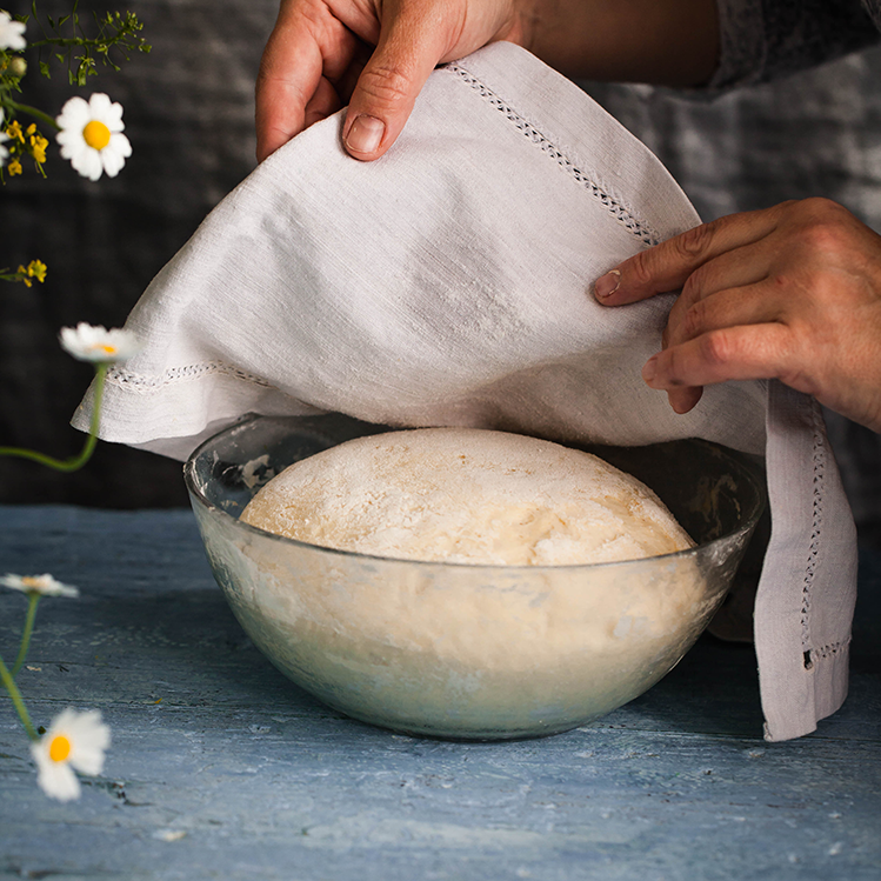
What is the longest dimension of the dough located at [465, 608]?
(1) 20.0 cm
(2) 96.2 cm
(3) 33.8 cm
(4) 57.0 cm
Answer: 1
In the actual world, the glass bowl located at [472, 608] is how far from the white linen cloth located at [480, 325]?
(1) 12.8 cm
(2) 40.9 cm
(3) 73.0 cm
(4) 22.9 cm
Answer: 1
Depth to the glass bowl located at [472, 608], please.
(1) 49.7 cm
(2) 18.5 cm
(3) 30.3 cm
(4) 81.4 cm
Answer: 1
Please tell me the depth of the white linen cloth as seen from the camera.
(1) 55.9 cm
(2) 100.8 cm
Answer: 1
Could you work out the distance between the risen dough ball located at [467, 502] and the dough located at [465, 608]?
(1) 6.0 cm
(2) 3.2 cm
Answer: 1
